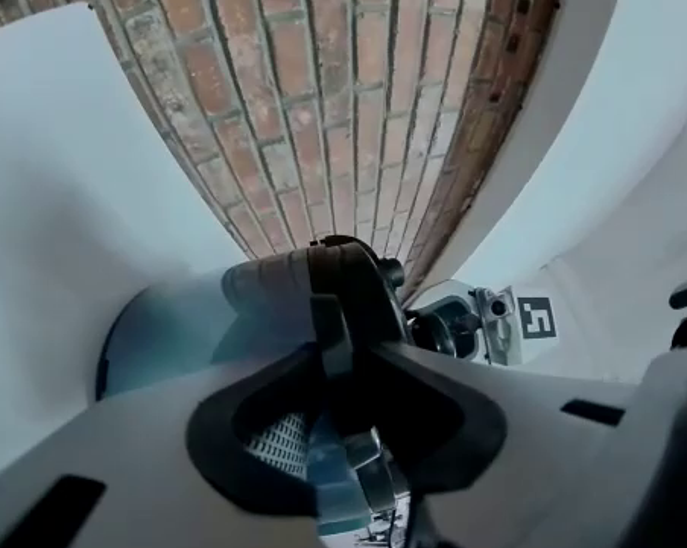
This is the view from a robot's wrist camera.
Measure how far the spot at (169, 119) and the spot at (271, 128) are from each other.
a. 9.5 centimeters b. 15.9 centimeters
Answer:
b
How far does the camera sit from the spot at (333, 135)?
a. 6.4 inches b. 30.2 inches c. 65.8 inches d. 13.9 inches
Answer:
d
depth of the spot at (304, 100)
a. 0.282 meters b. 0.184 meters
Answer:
a
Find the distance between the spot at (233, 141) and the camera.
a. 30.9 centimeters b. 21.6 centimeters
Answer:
a
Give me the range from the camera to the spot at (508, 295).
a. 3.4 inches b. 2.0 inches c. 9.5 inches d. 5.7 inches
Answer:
c
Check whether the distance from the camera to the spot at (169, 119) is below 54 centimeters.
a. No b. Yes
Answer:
b
